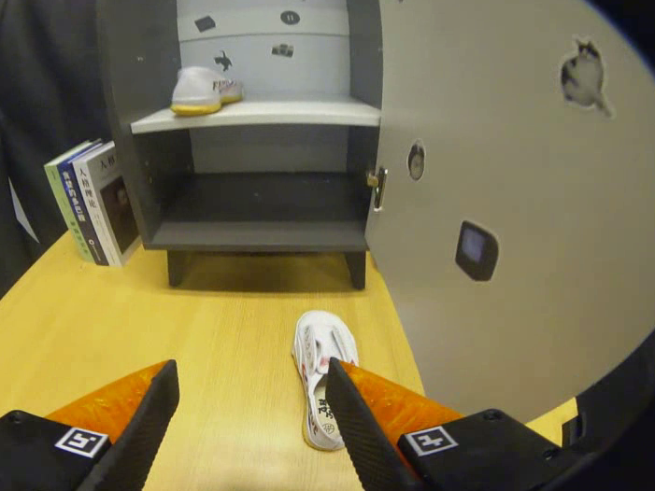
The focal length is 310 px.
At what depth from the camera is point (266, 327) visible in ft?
1.379

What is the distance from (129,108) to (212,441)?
49.2cm

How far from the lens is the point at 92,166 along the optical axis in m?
0.373

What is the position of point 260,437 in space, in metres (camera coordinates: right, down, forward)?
(-0.062, 0.252, 0.280)

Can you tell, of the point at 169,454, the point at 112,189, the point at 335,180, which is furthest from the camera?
the point at 335,180

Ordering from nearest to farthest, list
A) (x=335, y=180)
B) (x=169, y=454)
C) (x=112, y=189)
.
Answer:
(x=169, y=454), (x=112, y=189), (x=335, y=180)

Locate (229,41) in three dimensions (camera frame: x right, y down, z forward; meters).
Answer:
(-0.161, -0.463, 0.451)

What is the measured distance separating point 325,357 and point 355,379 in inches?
8.25

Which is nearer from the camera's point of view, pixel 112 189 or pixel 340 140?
pixel 112 189

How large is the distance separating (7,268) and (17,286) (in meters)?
0.185

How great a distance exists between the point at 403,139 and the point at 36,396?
2.058ft

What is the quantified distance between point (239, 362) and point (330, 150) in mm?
474

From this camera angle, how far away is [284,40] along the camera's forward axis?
469mm

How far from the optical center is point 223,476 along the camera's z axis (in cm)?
22.7

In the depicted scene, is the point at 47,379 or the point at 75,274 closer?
the point at 47,379

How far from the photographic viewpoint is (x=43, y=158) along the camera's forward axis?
1.728 ft

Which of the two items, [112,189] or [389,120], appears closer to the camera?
[389,120]

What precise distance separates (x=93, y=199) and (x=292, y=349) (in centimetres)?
43.2

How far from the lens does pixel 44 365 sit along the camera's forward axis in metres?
0.286

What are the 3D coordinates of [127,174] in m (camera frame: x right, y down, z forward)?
(-0.252, -0.109, 0.324)

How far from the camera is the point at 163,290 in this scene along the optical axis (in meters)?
0.460

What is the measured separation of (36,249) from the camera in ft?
1.985

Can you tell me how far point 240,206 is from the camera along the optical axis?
0.471m
